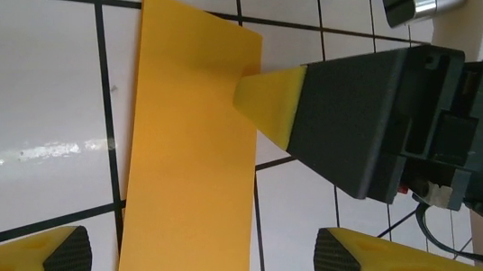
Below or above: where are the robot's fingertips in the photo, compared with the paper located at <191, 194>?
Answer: The robot's fingertips appear below the paper located at <191, 194> in the photo.
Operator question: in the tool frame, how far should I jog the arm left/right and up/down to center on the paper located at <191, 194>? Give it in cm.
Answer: It's 0.5 centimetres left and 5.8 centimetres down.
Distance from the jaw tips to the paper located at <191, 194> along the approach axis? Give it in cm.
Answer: The paper located at <191, 194>: 9.2 centimetres.
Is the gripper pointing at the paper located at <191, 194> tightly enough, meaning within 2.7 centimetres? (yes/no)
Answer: No
